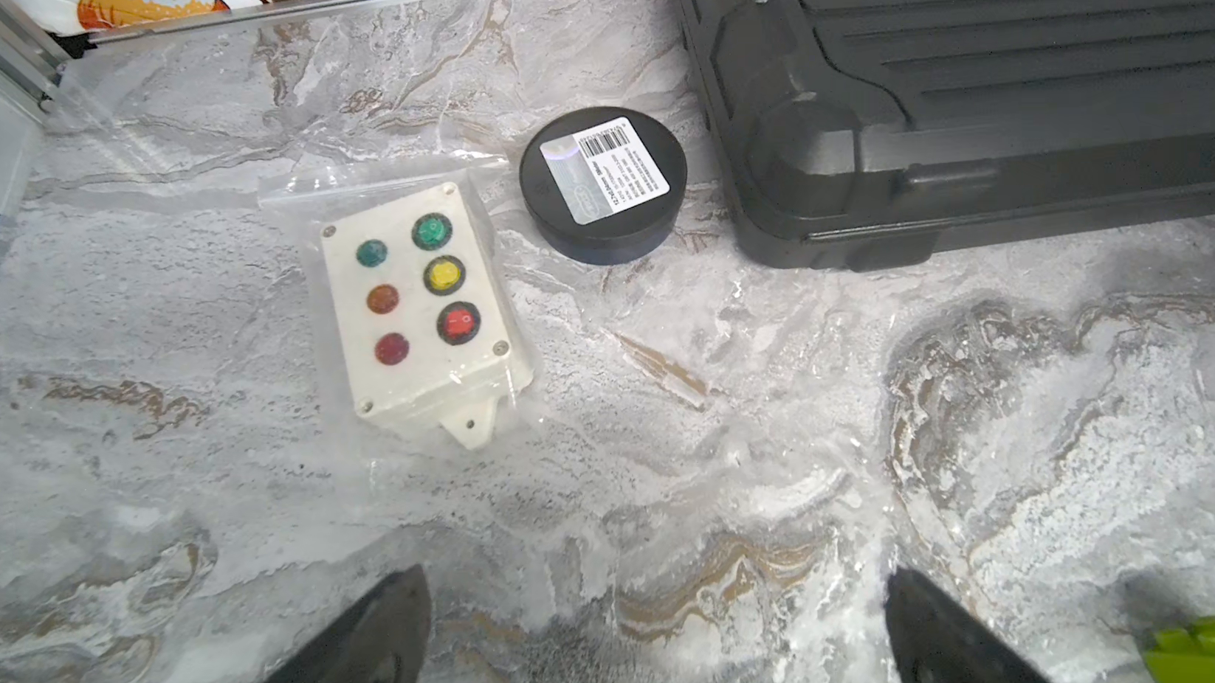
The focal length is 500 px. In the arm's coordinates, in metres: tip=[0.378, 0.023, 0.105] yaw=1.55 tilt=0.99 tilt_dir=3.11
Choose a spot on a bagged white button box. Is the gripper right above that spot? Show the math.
Bagged white button box: pixel (418, 308)
Spot straight below the gripper: (651, 612)
Offset right in the picture ≈ -0.090 m
Offset up in the picture ≈ 0.094 m
Picture right, in the arm's axes = (cos(yaw), sin(yaw)) = (cos(1.55), sin(1.55)) = (0.021, 1.000)
Picture up, in the arm's axes = (-sin(yaw), cos(yaw)) = (-1.000, 0.021)
Move = offset right · picture right + offset up · picture up = -0.090 · (0.021, 1.000) + 0.094 · (-1.000, 0.021) = (-0.096, -0.088) m
Target = tip + move = (0.378, 0.023) + (-0.096, -0.088) = (0.282, -0.065) m
Length of the move = √((-0.096)² + (-0.088)²) = 0.130 m
Lined up (within 0.02 m)? 0.130 ≥ 0.02, so no
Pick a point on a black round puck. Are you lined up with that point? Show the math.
Black round puck: pixel (602, 185)
Spot straight below the gripper: (651, 612)
Offset right in the picture ≈ -0.025 m
Offset up in the picture ≈ 0.170 m
Picture right, in the arm's axes = (cos(yaw), sin(yaw)) = (cos(1.55), sin(1.55)) = (0.021, 1.000)
Picture up, in the arm's axes = (-sin(yaw), cos(yaw)) = (-1.000, 0.021)
Move = offset right · picture right + offset up · picture up = -0.025 · (0.021, 1.000) + 0.170 · (-1.000, 0.021) = (-0.171, -0.021) m
Target = tip + move = (0.378, 0.023) + (-0.171, -0.021) = (0.207, 0.002) m
Length of the move = √((-0.171)² + (-0.021)²) = 0.172 m
Lined up (within 0.02 m)? 0.172 ≥ 0.02, so no
